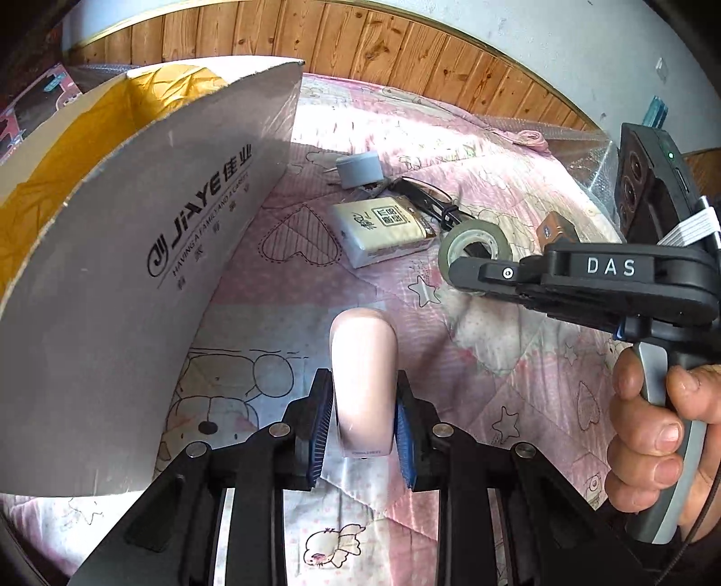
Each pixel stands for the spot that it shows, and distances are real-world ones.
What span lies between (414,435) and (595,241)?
2.025ft

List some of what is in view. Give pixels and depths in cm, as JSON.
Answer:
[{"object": "cardboard box", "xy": [135, 280], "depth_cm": 8.0}, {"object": "pink case", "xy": [364, 361], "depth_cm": 9.2}]

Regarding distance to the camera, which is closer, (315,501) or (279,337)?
(315,501)

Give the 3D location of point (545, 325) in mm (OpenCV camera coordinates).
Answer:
(186, 20, 233)

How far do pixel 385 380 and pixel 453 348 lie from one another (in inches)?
4.55

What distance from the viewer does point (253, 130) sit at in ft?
0.465

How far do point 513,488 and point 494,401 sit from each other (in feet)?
0.444

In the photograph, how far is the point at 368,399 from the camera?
9.3cm

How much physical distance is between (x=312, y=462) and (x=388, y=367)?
41 millimetres

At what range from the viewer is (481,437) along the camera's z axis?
161mm

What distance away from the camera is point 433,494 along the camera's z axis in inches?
5.31

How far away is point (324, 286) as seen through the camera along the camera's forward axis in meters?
0.196

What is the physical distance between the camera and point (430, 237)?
224mm

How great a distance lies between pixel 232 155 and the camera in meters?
0.128

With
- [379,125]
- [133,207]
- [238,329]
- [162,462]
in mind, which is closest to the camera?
[133,207]

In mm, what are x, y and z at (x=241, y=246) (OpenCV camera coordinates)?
(-91, -45, 197)

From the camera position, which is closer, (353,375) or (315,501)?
(353,375)

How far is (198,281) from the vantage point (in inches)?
5.50
